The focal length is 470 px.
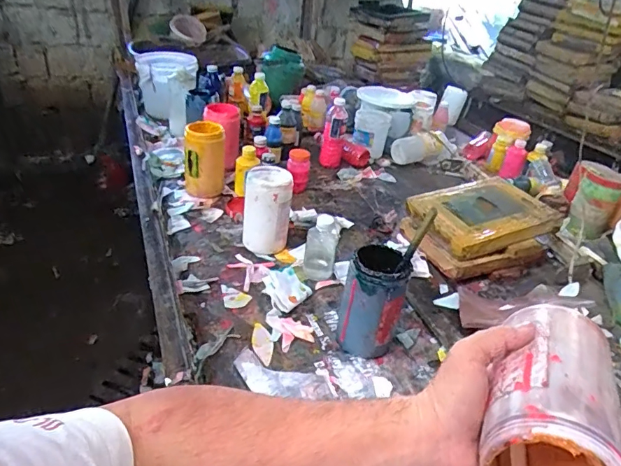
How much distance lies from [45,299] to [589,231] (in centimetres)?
215.1

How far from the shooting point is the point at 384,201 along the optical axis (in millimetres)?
1260

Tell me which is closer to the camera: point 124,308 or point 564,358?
point 564,358

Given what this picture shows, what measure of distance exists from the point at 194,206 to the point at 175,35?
1.719 m

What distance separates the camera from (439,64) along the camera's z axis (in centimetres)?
219.6

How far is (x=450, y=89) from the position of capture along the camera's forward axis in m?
1.798

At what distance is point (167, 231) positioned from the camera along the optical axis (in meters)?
1.050

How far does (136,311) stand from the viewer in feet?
6.893

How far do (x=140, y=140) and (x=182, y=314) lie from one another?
0.793m

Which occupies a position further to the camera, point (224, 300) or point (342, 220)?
point (342, 220)

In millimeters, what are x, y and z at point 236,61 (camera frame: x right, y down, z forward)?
(-271, -625, 1702)

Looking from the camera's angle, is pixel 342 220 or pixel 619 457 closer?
pixel 619 457

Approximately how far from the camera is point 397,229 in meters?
1.120

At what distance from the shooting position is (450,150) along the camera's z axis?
59.51 inches

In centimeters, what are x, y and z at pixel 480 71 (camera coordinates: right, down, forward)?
(81.5, -77.8, 224.6)

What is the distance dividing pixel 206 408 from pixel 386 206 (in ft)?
3.133

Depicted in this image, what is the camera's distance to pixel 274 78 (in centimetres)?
175.3

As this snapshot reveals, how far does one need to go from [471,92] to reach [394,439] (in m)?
2.223

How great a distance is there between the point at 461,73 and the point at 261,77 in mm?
1282

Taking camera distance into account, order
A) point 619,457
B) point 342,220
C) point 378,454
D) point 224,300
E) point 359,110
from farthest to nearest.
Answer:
1. point 359,110
2. point 342,220
3. point 224,300
4. point 378,454
5. point 619,457

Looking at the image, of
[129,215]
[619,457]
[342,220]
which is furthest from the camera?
[129,215]

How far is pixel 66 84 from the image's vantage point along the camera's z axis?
2554mm

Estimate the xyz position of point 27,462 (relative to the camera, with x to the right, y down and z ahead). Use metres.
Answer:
(-0.165, 0.134, 0.273)
